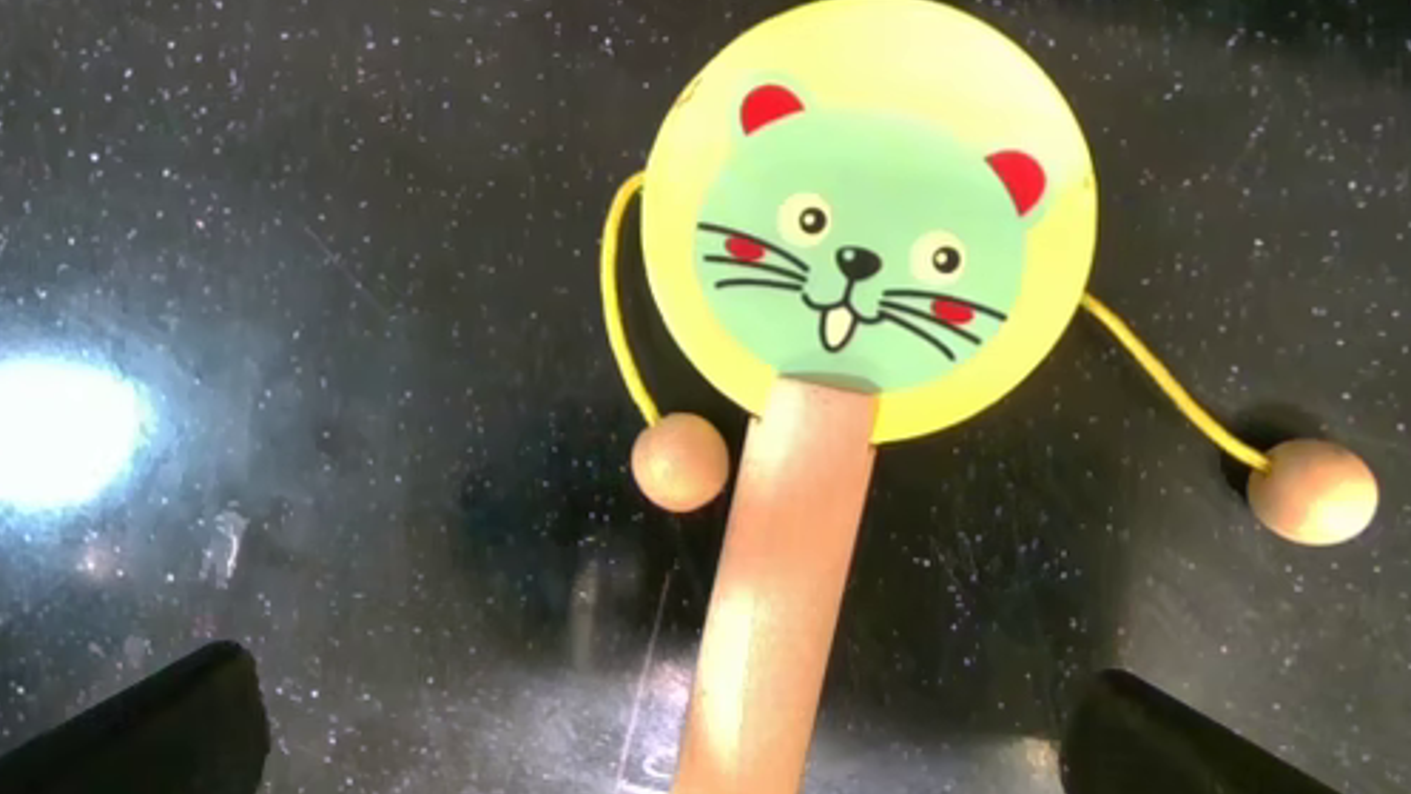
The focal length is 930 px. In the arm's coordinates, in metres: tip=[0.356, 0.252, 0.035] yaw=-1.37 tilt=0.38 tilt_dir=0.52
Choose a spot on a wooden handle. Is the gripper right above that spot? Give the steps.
Wooden handle: pixel (772, 633)
Where the gripper would land: (687, 638)
Gap right in the picture ≈ 0.010 m
Gap up in the picture ≈ 0.002 m
Picture right, in the arm's axes = (cos(yaw), sin(yaw)) = (cos(-1.37), sin(-1.37)) = (0.199, -0.980)
Picture up, in the arm's axes = (-sin(yaw), cos(yaw)) = (0.980, 0.199)
Move = gap right × picture right + gap up × picture up = 0.010 × (0.199, -0.980) + 0.002 × (0.980, 0.199) = (0.004, -0.009) m
Goal = tip + move = (0.356, 0.252) + (0.004, -0.009) = (0.360, 0.243) m
Length of the move = √(0.004² + (-0.009)²) = 0.010 m
Lined up (within 0.02 m)? 0.010 < 0.02, so yes
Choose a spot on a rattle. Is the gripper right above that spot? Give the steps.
Rattle: pixel (863, 405)
Where the gripper would land: (687, 638)
Gap right in the picture ≈ 0.019 m
Gap up in the picture ≈ 0.028 m
Picture right, in the arm's axes = (cos(yaw), sin(yaw)) = (cos(-1.37), sin(-1.37)) = (0.199, -0.980)
Picture up, in the arm's axes = (-sin(yaw), cos(yaw)) = (0.980, 0.199)
Move = gap right × picture right + gap up × picture up = 0.019 × (0.199, -0.980) + 0.028 × (0.980, 0.199) = (0.031, -0.013) m
Goal = tip + move = (0.356, 0.252) + (0.031, -0.013) = (0.387, 0.239) m
Length of the move = √(0.031² + (-0.013)²) = 0.034 m
Lined up (within 0.02 m)? 0.034 ≥ 0.02, so no
